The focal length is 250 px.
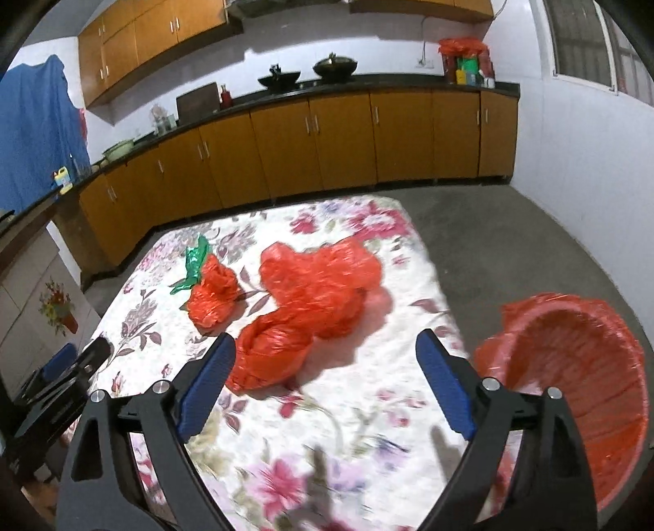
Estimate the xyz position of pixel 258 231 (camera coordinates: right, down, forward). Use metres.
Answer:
(-0.124, -0.063, 0.448)

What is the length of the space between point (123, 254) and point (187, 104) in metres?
1.357

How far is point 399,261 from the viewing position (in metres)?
0.325

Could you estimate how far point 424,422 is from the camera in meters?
0.163

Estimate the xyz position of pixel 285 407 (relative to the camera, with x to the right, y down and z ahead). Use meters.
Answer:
(-0.037, 0.125, 0.196)

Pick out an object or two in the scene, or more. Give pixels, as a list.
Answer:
- red-lined woven waste basket (572,368)

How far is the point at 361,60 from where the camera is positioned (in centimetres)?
149.9

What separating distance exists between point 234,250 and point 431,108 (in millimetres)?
1559

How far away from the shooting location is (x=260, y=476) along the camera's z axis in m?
0.145

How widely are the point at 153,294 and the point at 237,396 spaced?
265mm

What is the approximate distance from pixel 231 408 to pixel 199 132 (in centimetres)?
172.5

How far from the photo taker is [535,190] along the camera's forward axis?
1287mm

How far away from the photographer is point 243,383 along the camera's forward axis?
19.8 centimetres

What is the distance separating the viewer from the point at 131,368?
0.236 meters

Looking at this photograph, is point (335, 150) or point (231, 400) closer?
point (231, 400)

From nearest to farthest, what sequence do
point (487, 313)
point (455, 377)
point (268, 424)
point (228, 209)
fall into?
point (455, 377) < point (268, 424) < point (487, 313) < point (228, 209)

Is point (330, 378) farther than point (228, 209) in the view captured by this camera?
No

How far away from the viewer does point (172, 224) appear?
1.824 meters
